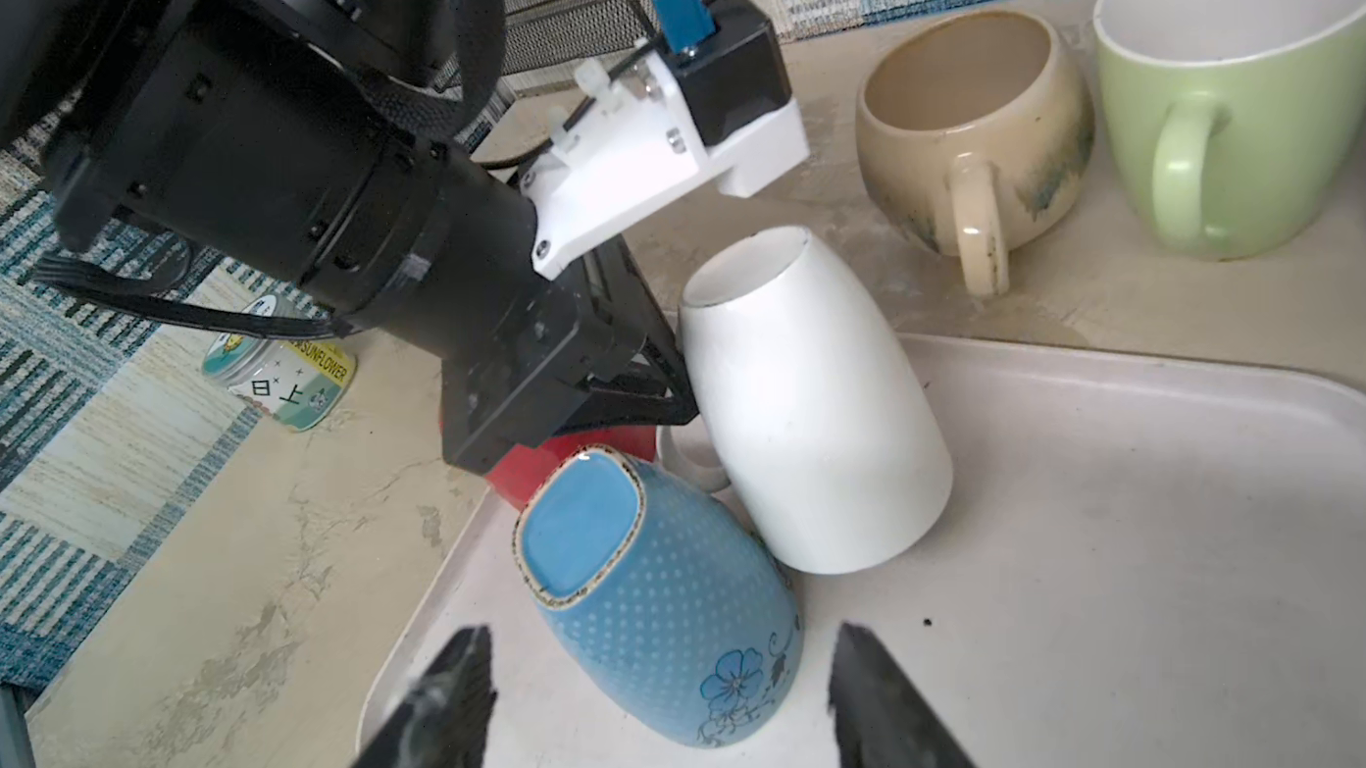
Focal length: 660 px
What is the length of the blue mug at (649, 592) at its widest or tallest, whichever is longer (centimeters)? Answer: 11.8 cm
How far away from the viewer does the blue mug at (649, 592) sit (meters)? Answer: 0.214 m
